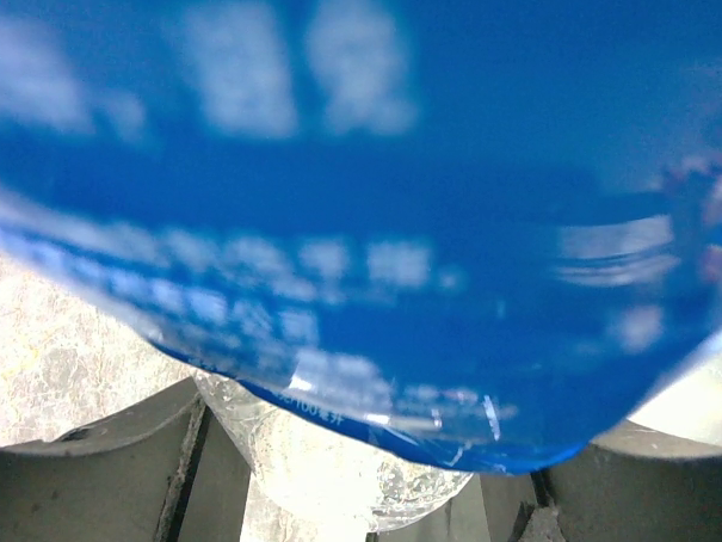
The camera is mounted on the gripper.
Which is further into the scene, the spot at (x=90, y=410) or the spot at (x=701, y=399)? the spot at (x=701, y=399)
Check whether the distance from the camera to the spot at (x=45, y=340) exceeds 80cm. Reply YES or NO. NO
At what distance from the camera does the spot at (x=59, y=362) appear? Round it. 38cm
